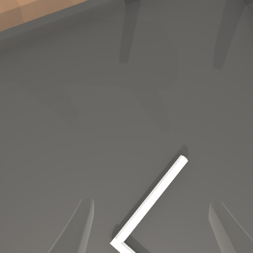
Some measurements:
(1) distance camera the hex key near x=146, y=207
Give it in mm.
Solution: The camera is 202 mm from the hex key near x=146, y=207.
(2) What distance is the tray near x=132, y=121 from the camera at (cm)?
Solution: The depth is 22.1 cm.
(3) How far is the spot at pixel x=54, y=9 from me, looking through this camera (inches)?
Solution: About 9.8 in.
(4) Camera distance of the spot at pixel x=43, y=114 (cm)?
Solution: The camera is 22.5 cm from the spot at pixel x=43, y=114.
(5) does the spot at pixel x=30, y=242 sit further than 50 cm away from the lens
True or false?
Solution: False.
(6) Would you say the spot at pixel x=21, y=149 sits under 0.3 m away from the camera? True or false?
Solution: True.
